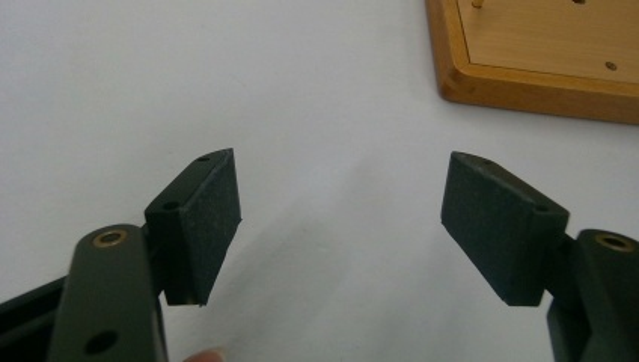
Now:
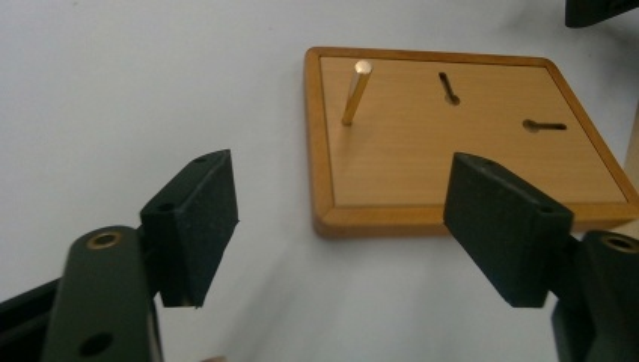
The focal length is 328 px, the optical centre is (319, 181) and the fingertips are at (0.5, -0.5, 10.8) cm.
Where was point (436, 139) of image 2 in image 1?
[563, 27]
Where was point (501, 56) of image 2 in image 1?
out of view
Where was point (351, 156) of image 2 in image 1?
[483, 30]
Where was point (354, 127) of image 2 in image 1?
[484, 10]
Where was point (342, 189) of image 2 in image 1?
[476, 53]
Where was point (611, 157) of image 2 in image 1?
out of view
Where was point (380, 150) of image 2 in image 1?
[509, 29]
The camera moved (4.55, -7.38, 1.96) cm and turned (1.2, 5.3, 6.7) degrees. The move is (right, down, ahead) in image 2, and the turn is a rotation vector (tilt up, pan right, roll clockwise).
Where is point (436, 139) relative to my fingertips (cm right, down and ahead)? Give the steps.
Same point in image 1: (563, 27)
Lens distortion: small
With the camera's turn undone = (563, 27) rotated by (-1.2, -5.3, -6.7) degrees = (499, 20)
Disparity in y = 20 - 139 = -119 px
Pixels from centre = 20 - 181 = -161 px
Depth = (focal length * move down - pixels from centre * move ahead) / disparity = (328 * (-7.38) - (-161) * 1.96) / (-119) = (-2420.64 - (-315.56)) / (-119) = -2105.08 / (-119) = 17.7 cm
Right of the camera = (x - centre x) * depth / focal length = (436 - 319) * 17.7 / 328 = 6.3 cm
Down from the camera = (y - centre y) * depth / focal length = (139 - 181) * 17.7 / 328 = -2.3 cm
Offset = (right, down, depth) - fingertips = (6.3, -2.3, 17.7) - (0.5, -0.5, 10.8) = (5.8, -1.8, 6.9) cm
Between the fingers? no
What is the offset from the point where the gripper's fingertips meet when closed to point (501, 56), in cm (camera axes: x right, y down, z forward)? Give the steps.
Same point in image 1: out of view, so can't triangulate
Depth by eye ≈ 21.7 cm
Right of the camera = (x - centre x) * depth / focal length = (501 - 319) * 21.7 / 328 = 12.0 cm
Down from the camera = (y - centre y) * depth / focal length = (56 - 181) * 21.7 / 328 = -8.3 cm
Offset = (right, down, depth) - fingertips = (12.0, -8.3, 21.7) - (0.5, -0.5, 10.8) = (11.5, -7.8, 10.9) cm
Between the fingers? no
